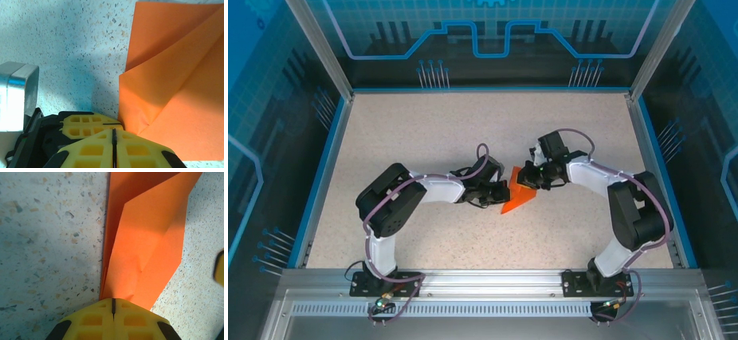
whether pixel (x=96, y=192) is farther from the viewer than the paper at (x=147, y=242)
nope
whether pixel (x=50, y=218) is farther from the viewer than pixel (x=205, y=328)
nope
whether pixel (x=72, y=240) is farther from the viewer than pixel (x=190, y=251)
nope
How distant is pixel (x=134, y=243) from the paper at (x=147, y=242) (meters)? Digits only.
0.012
